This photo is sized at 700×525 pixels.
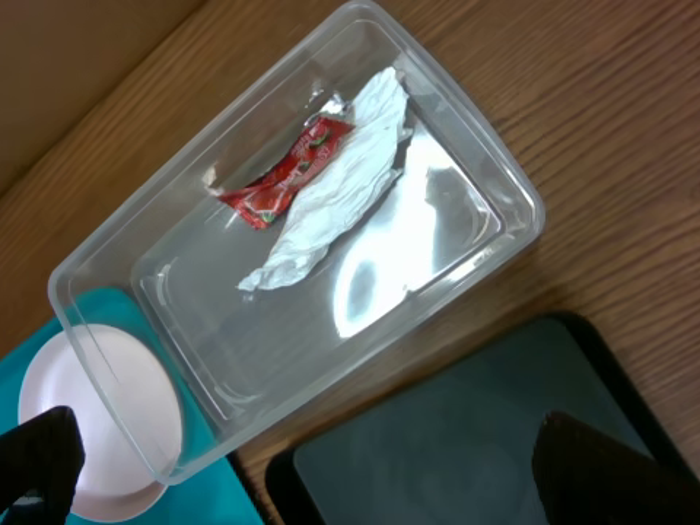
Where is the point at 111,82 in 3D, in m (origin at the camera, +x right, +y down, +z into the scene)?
(-0.237, -0.180, 0.447)

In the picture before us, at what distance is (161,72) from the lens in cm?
44.3

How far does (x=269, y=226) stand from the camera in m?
0.409

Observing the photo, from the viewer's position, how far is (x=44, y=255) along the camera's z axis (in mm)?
471

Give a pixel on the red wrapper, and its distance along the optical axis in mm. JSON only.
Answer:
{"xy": [279, 178], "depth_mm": 378}

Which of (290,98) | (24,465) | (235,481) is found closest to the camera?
(24,465)

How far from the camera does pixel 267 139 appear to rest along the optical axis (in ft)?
1.281

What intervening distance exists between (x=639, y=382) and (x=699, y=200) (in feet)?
0.443

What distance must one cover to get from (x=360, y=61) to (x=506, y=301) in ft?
0.706

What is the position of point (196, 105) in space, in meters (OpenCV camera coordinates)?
(-0.146, -0.149, 0.435)

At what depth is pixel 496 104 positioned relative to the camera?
381mm

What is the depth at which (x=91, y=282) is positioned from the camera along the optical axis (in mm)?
382

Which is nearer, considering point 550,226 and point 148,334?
point 550,226

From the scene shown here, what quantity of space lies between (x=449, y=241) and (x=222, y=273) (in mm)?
200

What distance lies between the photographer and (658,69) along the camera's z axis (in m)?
0.359

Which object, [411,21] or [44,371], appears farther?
[44,371]

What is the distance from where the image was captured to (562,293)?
1.213 ft

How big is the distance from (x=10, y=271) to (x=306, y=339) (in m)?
0.345
